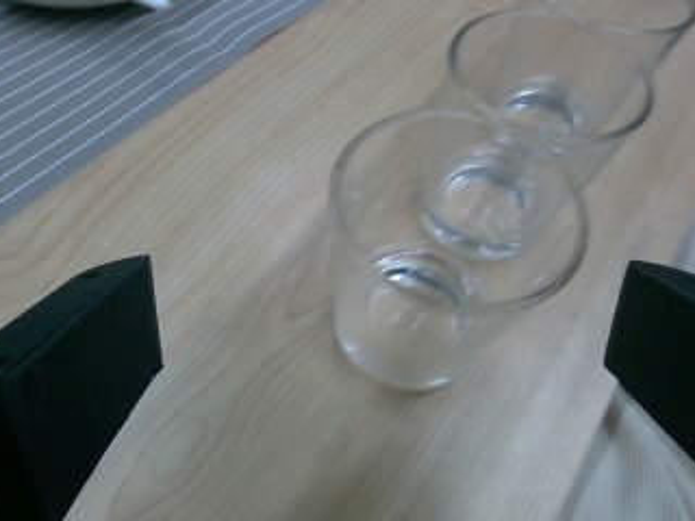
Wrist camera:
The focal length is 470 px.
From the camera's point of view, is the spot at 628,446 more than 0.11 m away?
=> Yes.
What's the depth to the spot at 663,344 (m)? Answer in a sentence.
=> Along the camera's viewing axis, the spot at 663,344 is 0.079 m out.
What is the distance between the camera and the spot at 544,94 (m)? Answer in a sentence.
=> From where the picture was taken, the spot at 544,94 is about 0.223 m away.
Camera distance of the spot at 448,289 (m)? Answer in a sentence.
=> The camera's distance to the spot at 448,289 comes out to 0.213 m.
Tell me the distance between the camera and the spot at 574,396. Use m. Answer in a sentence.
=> The z-distance from the camera to the spot at 574,396 is 0.195 m.
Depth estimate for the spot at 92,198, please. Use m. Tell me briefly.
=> The camera depth at the spot at 92,198 is 0.231 m.
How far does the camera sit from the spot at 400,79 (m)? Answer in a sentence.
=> The camera sees the spot at 400,79 at a depth of 0.294 m.
